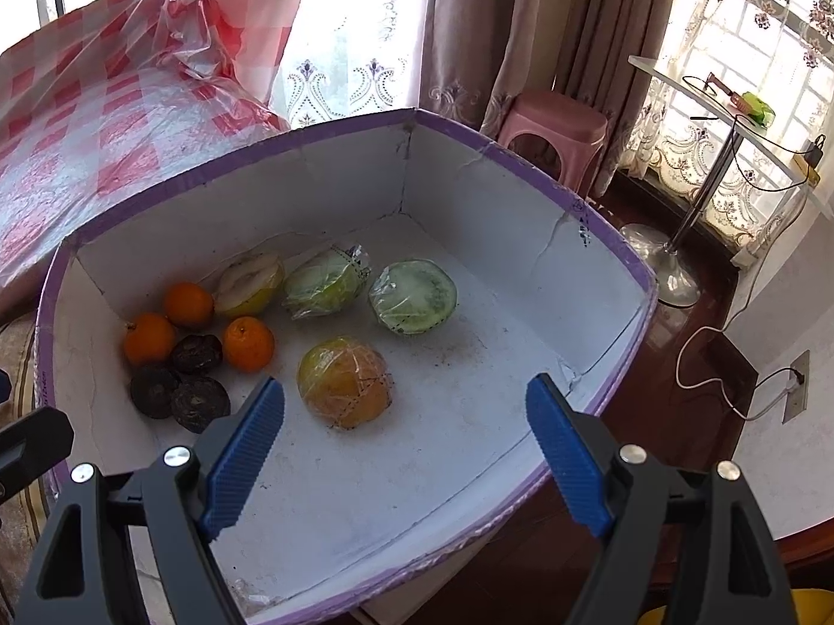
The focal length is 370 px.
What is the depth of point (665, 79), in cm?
64.8
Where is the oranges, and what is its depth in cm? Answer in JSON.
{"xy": [249, 343], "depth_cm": 22.7}
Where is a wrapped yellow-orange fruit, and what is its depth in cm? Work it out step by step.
Position in the image: (345, 382)
Edges: (303, 400), (386, 364)
Apparent size = sqrt((386 - 303)^2 + (400 - 364)^2) = 90 px
Physical size ≈ 5.8 cm
Distance = focal length * physical size / apparent size = 370 * 5.8 / 90 = 23.8 cm
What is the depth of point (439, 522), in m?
0.181
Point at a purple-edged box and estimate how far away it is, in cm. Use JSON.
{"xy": [587, 227], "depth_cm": 22.1}
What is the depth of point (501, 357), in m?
0.270
